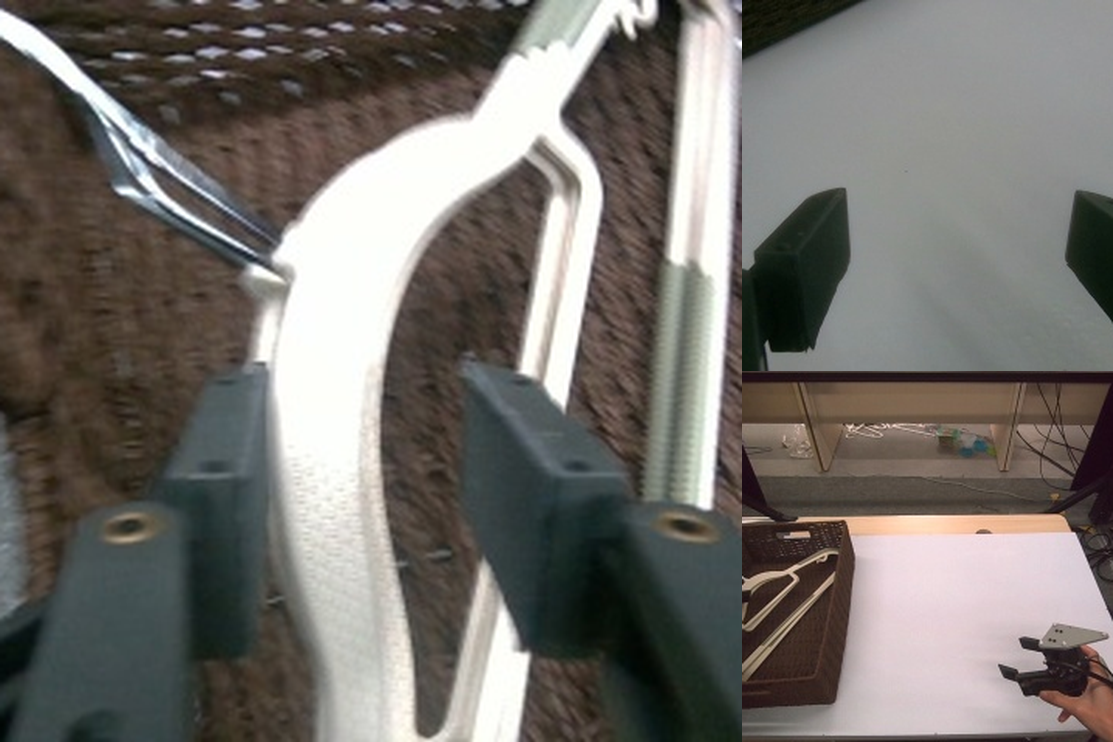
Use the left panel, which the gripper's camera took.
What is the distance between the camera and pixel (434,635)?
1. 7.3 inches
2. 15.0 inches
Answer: 1
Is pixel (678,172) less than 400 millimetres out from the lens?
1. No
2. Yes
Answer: 2
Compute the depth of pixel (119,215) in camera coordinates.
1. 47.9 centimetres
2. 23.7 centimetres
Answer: 2
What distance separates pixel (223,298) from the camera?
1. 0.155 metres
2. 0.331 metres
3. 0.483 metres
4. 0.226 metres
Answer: 4
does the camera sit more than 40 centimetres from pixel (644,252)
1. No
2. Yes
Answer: 1
